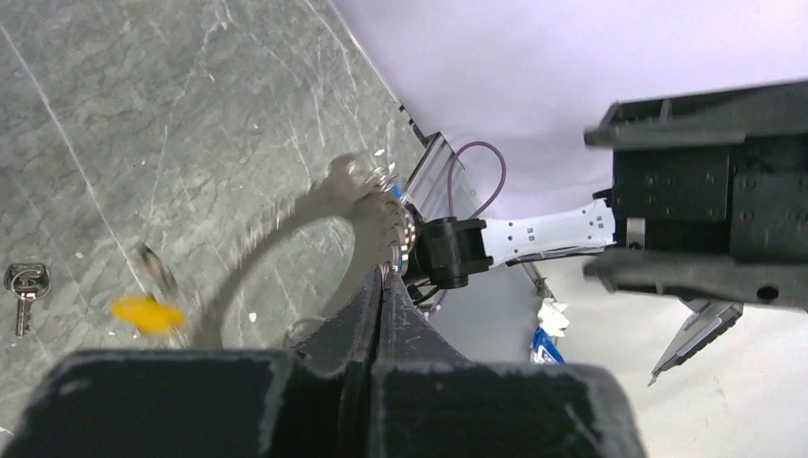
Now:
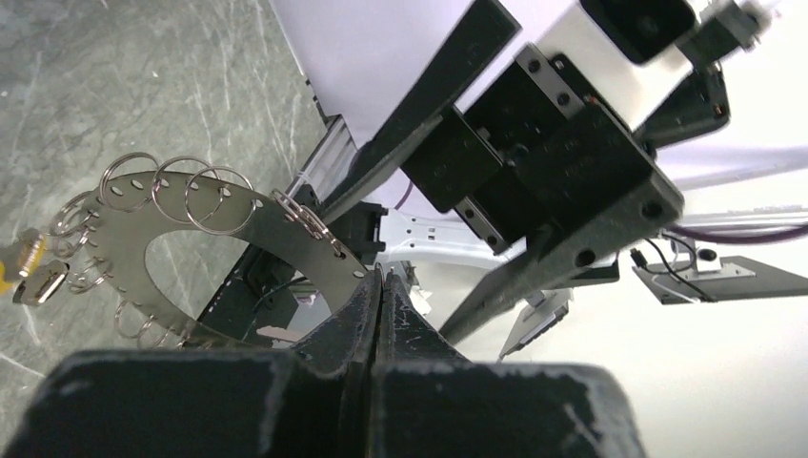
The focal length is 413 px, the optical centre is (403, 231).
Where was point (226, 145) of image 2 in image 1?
[324, 177]
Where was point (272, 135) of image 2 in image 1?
[369, 161]
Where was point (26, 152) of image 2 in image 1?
[160, 205]
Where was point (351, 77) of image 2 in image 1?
[442, 93]
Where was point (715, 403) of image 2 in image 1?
out of view
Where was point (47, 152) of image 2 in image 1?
[175, 203]
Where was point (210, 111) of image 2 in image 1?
[306, 149]
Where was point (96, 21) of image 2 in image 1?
[206, 92]
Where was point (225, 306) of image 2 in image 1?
hidden
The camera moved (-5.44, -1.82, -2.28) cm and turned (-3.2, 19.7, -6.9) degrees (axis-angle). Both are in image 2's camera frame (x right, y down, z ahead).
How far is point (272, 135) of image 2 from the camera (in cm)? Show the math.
Match in image 1: (369, 161)
Lens distortion: small
Without the rotation = (369, 161) rotated by (3.2, -19.7, 6.9) degrees = (226, 116)
Parallax in x = 226 - 272 = -46 px
Pixels from centre = 226 - 403 = -177 px
Depth = (focal length × move right - pixels from centre × move ahead) / parallax = (413 × (-5.44) - (-177) × (-2.28)) / (-46) = (-2246.72 - 403.56) / (-46) = -2650.28 / (-46) = 57.6 cm
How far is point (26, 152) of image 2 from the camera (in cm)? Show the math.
Match in image 1: (160, 205)
Lens distortion: small
Without the rotation = (160, 205) rotated by (3.2, -19.7, 6.9) degrees = (-86, 118)
Parallax in x = -86 - 26 = -112 px
Pixels from centre = -86 - 403 = -489 px
Depth = (focal length × move right - pixels from centre × move ahead) / parallax = (413 × (-5.44) - (-489) × (-2.28)) / (-112) = (-2246.72 - 1114.92) / (-112) = -3361.64 / (-112) = 30.0 cm
